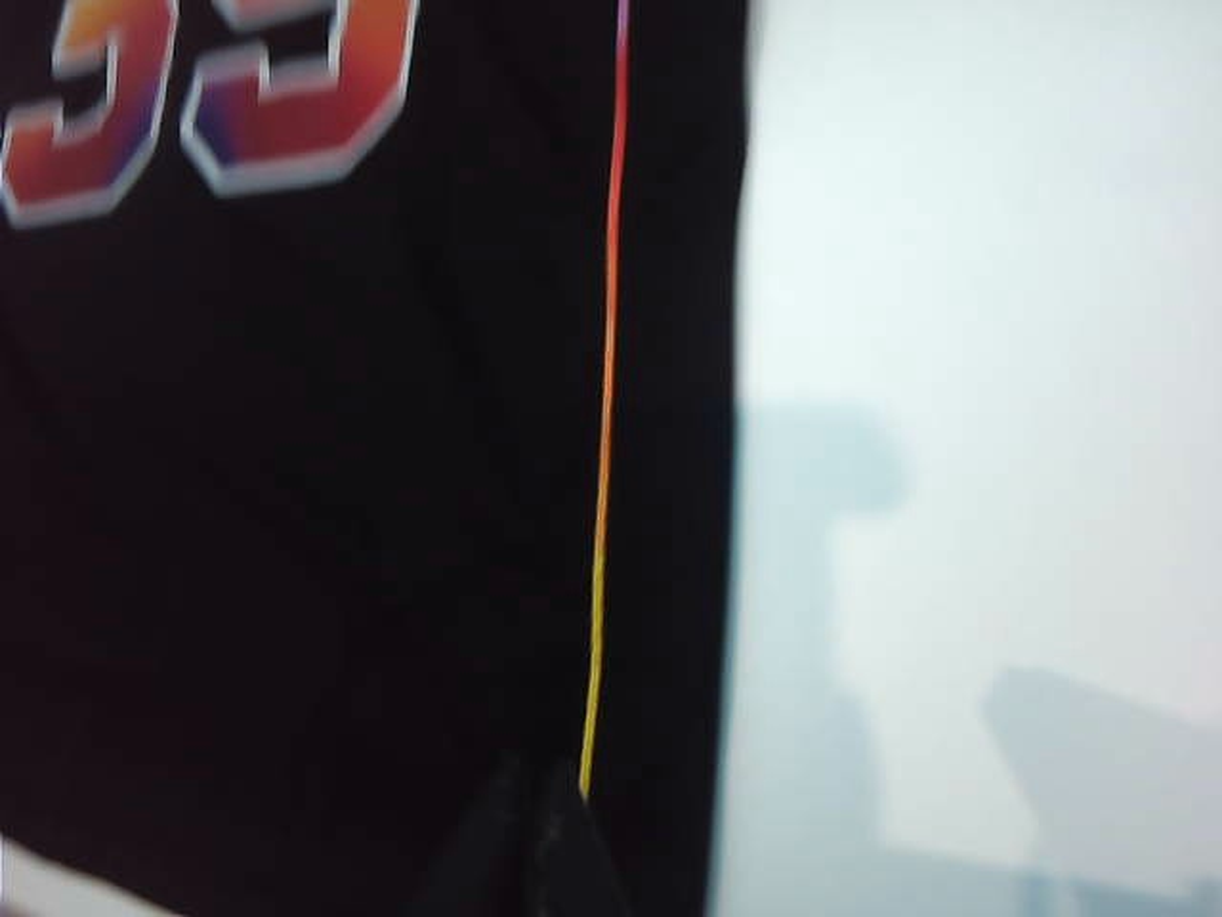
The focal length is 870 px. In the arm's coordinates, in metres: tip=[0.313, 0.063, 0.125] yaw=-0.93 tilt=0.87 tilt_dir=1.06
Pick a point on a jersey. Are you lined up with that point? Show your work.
Jersey: pixel (344, 476)
Going straight down, the gripper lands at: (787, 731)
Gap right in the image ≈ -0.123 m
Gap up in the image ≈ 0.062 m
Image right, in the arm's axes = (cos(yaw), sin(yaw)) = (cos(-0.93), sin(-0.93)) = (0.598, -0.802)
Image up, in the arm's axes = (-sin(yaw), cos(yaw)) = (0.802, 0.598)
Move = gap right * image right + gap up * image up = -0.123 * (0.598, -0.802) + 0.062 * (0.802, 0.598) = (-0.024, 0.136) m
Target = tip + move = (0.313, 0.063) + (-0.024, 0.136) = (0.289, 0.199) m
Distance to move = sqrt((-0.024)^2 + 0.136^2) = 0.138 m
Lined up (within 0.02 m)? 0.138 >= 0.02, so no
